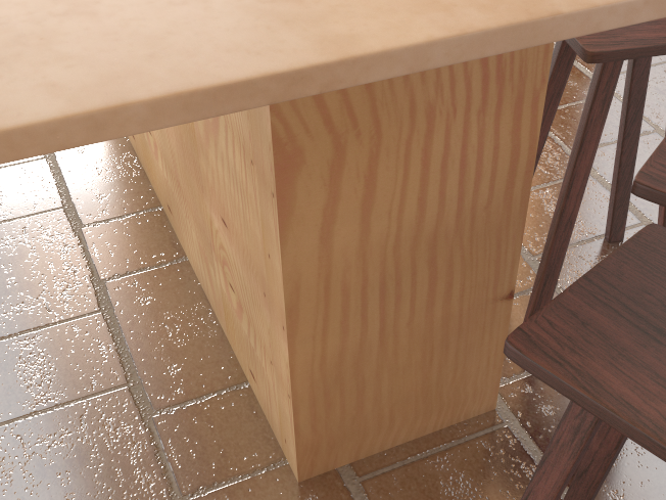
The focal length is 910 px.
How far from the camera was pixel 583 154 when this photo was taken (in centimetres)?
215

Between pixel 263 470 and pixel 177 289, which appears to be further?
pixel 177 289

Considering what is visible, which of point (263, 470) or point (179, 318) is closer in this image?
point (263, 470)

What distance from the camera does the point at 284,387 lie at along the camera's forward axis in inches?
76.6

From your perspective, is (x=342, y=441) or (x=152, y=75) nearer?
(x=152, y=75)

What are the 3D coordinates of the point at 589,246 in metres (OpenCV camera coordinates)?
(0.79, -0.01, 2.74)

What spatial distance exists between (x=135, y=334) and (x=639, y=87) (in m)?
1.50

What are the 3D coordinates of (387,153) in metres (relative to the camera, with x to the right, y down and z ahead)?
(0.10, -0.17, 1.61)

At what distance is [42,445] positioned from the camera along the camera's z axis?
2.20 meters

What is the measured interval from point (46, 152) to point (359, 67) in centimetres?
36

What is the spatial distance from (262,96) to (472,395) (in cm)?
133

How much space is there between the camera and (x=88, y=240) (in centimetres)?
280

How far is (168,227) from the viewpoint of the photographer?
2845 millimetres

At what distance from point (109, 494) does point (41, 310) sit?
2.25 feet

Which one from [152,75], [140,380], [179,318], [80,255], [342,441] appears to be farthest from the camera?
[80,255]

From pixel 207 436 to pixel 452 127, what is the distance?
1027mm

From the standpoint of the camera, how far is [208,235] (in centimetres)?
229

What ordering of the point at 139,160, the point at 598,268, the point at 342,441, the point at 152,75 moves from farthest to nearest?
the point at 139,160 → the point at 342,441 → the point at 598,268 → the point at 152,75

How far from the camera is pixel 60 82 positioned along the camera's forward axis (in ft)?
3.30

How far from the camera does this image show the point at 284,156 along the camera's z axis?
5.02ft

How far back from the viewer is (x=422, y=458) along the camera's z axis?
2143 mm

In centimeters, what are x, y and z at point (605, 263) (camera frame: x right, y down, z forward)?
(42, 2, 138)

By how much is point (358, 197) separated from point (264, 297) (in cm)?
36
